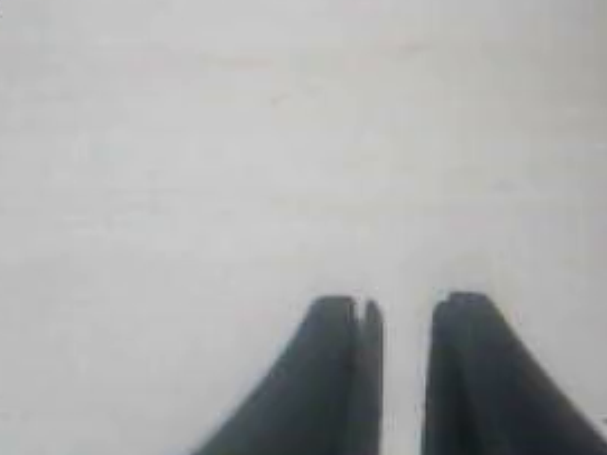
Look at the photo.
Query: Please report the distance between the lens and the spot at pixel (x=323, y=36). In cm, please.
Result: 59 centimetres.
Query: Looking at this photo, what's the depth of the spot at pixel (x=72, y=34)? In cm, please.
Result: 63 centimetres.
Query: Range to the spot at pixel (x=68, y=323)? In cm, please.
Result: 43 centimetres.
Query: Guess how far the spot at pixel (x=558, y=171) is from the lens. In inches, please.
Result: 18 inches.
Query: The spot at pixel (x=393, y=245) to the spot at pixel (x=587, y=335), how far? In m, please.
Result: 0.09 metres.
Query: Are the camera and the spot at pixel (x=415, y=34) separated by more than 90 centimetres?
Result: No.
